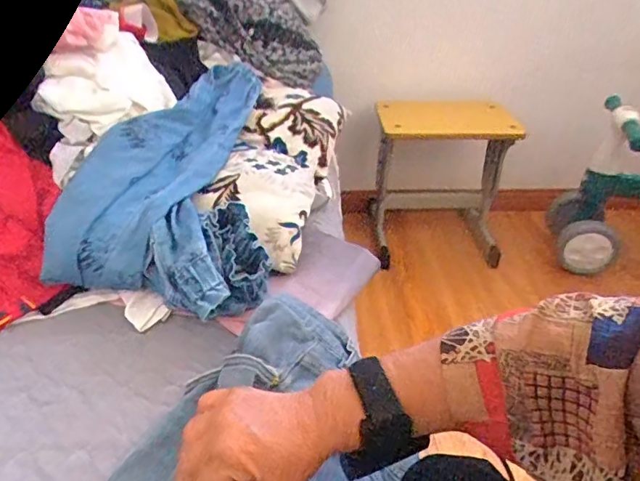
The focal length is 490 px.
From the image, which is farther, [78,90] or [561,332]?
[78,90]

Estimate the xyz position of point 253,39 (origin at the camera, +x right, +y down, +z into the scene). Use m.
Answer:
(-0.130, -0.393, 0.963)

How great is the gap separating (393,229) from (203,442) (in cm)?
120.2

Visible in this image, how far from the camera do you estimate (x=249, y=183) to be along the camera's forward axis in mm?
685

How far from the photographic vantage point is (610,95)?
1.338 meters

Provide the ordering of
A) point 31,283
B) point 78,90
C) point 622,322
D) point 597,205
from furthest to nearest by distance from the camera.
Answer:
1. point 597,205
2. point 78,90
3. point 31,283
4. point 622,322

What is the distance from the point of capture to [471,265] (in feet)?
4.574

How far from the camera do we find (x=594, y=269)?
1417mm

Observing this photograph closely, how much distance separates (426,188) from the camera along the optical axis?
5.003ft

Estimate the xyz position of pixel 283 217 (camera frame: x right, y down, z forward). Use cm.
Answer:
(-4.9, -3.1, 65.9)

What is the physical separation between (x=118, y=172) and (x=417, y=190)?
3.461ft

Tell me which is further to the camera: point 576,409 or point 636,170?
point 636,170

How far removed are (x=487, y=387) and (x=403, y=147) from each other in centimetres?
107.4

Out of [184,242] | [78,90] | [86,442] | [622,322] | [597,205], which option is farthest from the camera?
[597,205]

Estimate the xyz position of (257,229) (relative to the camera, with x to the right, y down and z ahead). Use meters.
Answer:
(-0.081, -0.014, 0.642)

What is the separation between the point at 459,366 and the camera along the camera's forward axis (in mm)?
331

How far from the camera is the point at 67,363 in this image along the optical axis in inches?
20.87

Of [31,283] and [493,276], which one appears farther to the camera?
[493,276]

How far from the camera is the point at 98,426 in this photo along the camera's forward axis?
0.463 metres

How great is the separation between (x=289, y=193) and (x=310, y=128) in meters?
0.214

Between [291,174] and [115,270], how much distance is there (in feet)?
0.910

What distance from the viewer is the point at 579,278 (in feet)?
4.715

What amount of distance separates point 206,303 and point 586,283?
131.9 cm
